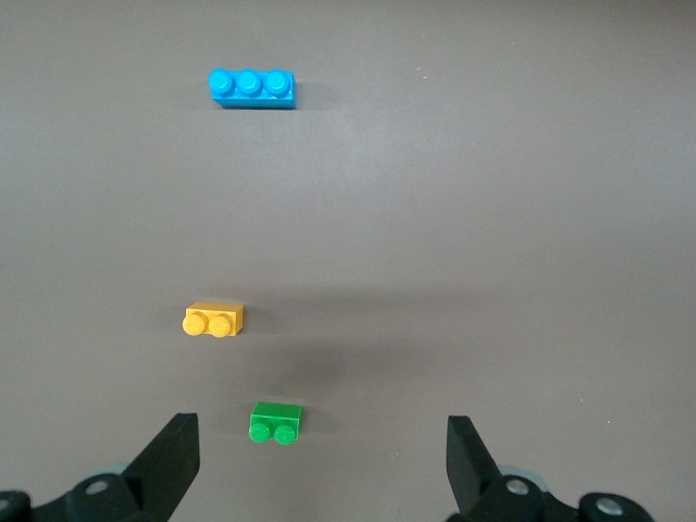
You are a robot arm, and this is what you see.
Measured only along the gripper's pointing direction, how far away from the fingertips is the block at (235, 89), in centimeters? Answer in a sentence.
The forward distance from the fingertips along the gripper's axis to the block at (235, 89) is 33 cm.
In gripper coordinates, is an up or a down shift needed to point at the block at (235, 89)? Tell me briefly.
Shift up.
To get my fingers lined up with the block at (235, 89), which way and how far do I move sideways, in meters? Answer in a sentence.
The off-center distance of the block at (235, 89) from the gripper centerline is 0.12 m left.
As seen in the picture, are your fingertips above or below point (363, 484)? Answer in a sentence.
The fingertips appear above point (363, 484) in the picture.
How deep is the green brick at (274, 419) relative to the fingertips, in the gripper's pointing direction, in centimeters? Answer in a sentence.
In the pointing direction, the distance still to close between the jaws and the green brick at (274, 419) is 37 cm.
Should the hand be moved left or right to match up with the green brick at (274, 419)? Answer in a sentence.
With respect to the fingers, the green brick at (274, 419) is located on the left.
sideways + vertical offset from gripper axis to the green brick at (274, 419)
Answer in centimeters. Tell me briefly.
Move 9 cm left and 17 cm down.
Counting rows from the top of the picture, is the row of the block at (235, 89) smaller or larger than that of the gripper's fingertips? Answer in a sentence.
The row number is smaller for the block at (235, 89).
